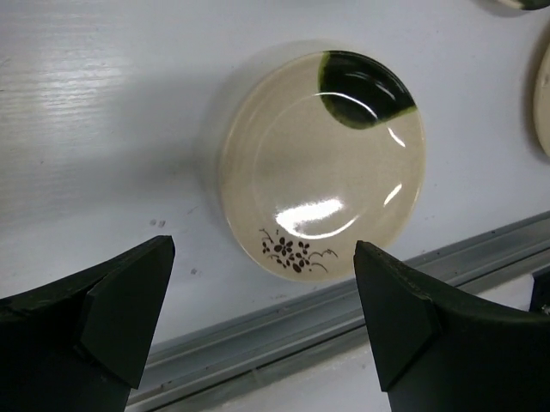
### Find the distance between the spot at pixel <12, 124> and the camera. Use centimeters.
About 16.2 cm from the camera.

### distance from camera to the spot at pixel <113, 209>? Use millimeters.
It's about 190 mm away.

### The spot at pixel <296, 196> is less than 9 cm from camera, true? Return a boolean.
False

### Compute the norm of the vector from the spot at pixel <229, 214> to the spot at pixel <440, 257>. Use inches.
Somewhere around 8.1 in.

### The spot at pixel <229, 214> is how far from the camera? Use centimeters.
21.4 cm.

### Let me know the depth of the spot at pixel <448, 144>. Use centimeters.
Depth: 27.0 cm.

